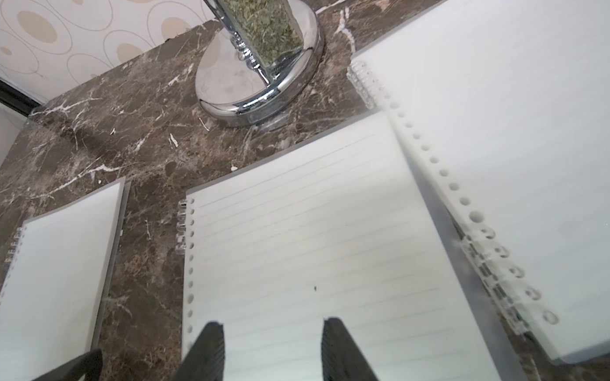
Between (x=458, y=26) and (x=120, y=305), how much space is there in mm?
342

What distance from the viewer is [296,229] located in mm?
207

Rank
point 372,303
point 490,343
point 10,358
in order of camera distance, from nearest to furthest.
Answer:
point 490,343 < point 372,303 < point 10,358

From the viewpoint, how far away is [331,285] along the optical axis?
0.18 meters

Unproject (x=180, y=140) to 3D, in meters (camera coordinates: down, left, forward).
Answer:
(-0.052, 0.137, 0.307)

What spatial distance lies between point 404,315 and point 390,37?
0.19m

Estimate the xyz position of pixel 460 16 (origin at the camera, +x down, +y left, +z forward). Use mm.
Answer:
(-121, -113, 223)

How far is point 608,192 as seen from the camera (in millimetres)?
155

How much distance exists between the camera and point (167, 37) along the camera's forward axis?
45.3 centimetres

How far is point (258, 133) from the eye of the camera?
0.27 m

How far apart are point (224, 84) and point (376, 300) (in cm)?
21.9

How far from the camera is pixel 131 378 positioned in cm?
21.5

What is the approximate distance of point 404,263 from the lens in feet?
0.57

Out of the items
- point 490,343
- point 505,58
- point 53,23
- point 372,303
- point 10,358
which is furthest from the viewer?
point 53,23

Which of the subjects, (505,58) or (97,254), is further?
(97,254)

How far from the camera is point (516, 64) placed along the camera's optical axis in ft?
0.63

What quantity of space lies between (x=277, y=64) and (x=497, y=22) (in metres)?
0.16

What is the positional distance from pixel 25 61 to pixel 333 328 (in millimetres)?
730

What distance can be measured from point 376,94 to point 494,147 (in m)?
0.08

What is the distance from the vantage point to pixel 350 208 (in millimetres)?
198

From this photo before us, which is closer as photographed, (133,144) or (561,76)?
(561,76)

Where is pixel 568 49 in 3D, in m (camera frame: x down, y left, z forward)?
(-0.077, -0.151, 0.184)

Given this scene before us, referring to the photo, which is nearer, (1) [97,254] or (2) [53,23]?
(1) [97,254]
